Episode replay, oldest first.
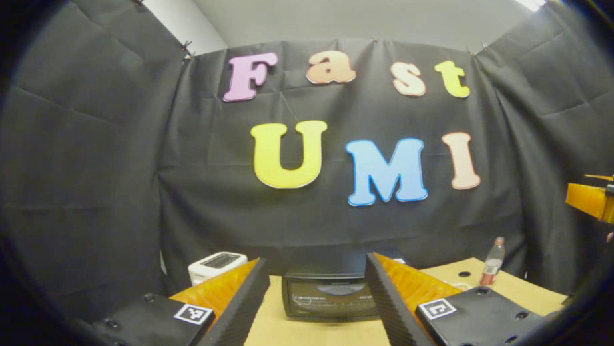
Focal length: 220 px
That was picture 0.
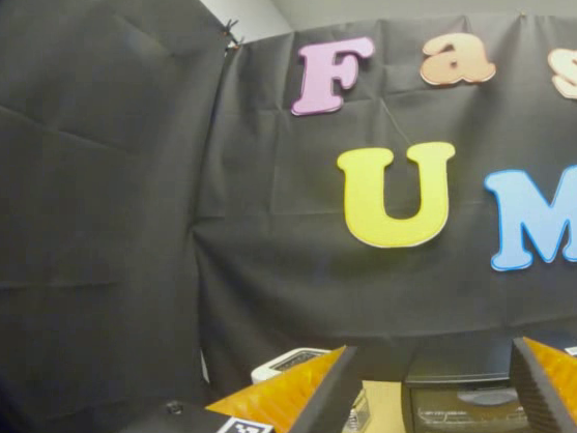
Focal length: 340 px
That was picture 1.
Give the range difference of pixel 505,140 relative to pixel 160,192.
-0.218 meters.

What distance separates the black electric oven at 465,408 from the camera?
0.424 meters.

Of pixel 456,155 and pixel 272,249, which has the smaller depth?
Pixel 456,155.

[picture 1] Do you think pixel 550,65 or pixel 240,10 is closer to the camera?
Pixel 550,65.

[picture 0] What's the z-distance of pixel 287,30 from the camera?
1.916 meters.

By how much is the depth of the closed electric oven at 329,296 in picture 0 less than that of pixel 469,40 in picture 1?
0.455 meters.

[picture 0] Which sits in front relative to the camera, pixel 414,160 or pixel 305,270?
Pixel 305,270.

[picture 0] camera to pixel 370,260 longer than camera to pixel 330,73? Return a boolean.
False

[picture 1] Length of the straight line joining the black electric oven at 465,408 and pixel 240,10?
2.422 meters.

